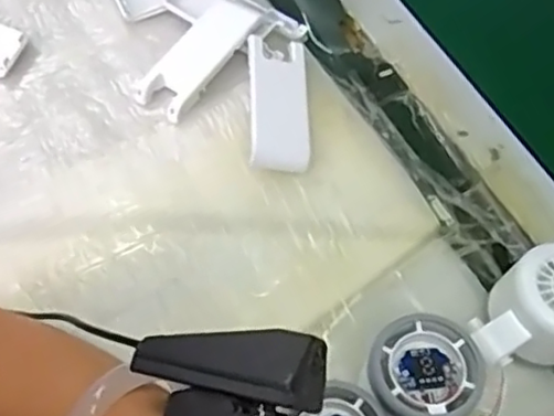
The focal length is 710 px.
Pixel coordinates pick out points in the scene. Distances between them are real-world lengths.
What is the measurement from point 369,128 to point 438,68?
0.267ft

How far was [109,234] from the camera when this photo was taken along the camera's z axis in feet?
1.425

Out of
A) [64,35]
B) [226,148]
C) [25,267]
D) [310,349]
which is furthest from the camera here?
[64,35]

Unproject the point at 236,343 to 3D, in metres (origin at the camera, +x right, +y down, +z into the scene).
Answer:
(-0.015, 0.051, 0.263)

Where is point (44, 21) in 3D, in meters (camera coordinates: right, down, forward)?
(-0.170, -0.137, 0.519)

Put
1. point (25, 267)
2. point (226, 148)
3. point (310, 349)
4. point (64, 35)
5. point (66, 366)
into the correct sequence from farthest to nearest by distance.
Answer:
point (64, 35) > point (226, 148) > point (25, 267) > point (66, 366) > point (310, 349)

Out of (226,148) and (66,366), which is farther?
(226,148)

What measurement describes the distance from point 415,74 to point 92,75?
0.756ft

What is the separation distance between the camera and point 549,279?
1.257ft

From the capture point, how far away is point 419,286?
431 mm

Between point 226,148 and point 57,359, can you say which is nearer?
point 57,359

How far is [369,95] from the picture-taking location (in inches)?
20.12

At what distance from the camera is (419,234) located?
44.5 centimetres

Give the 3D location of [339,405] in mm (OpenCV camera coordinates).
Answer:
(31, 99, 354)

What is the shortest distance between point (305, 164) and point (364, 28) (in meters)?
0.143

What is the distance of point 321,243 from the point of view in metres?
0.438

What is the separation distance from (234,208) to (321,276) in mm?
70

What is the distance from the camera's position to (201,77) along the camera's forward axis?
485mm

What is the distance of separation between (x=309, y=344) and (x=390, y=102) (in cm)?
29.0

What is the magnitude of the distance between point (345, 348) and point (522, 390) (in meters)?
0.102

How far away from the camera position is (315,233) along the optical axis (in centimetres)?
44.0

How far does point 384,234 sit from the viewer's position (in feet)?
1.447
